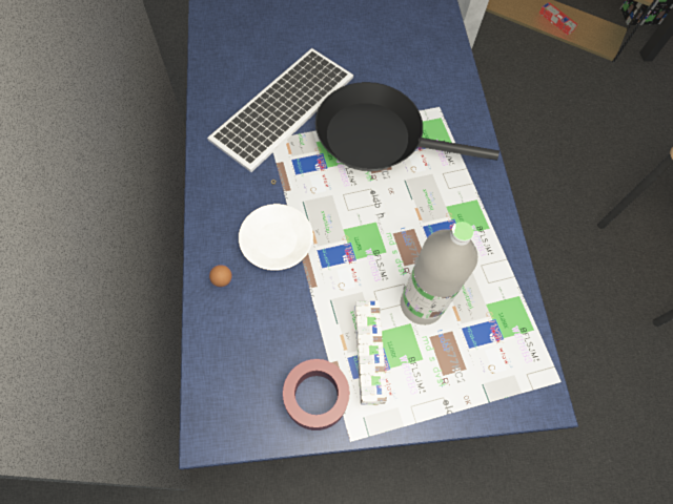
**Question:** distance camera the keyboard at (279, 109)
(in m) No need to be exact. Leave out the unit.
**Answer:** 1.2

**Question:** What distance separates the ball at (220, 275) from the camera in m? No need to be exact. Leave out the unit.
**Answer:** 1.0

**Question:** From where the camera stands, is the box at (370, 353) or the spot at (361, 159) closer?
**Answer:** box at (370, 353)

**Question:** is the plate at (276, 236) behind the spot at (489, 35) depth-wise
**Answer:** nope

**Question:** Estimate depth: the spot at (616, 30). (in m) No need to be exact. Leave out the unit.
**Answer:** 2.3

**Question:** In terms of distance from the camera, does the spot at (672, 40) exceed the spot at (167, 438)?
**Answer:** yep

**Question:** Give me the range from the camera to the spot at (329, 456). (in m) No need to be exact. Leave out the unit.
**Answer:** 1.5

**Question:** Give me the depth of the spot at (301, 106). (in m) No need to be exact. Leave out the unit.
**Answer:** 1.2

